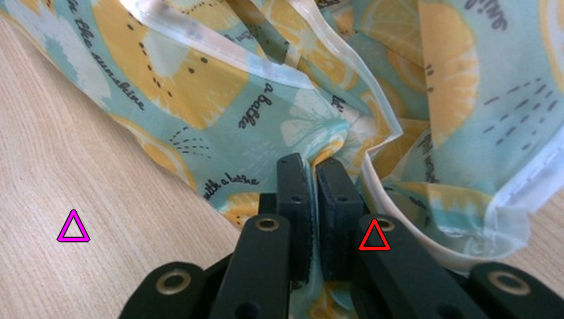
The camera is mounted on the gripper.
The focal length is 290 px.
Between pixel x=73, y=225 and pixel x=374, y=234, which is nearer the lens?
pixel x=374, y=234
